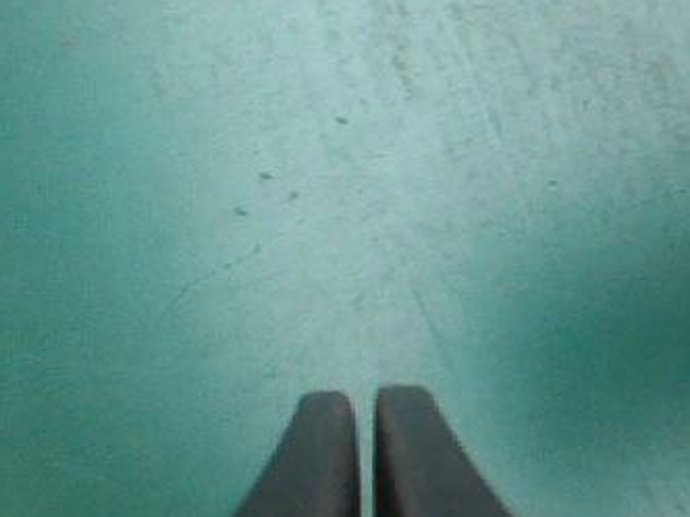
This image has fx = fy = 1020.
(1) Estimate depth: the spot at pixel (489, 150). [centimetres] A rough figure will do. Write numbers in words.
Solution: thirty-two centimetres
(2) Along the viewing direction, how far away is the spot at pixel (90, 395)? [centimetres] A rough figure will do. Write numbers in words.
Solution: thirty centimetres
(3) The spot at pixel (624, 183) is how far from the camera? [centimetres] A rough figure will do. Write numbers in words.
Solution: thirty-two centimetres
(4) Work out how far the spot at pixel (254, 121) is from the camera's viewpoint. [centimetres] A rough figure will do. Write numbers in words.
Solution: thirty-two centimetres
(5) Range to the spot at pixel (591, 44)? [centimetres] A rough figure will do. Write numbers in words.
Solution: thirty-three centimetres
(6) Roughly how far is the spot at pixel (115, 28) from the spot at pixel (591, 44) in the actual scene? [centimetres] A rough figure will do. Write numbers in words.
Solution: fifteen centimetres
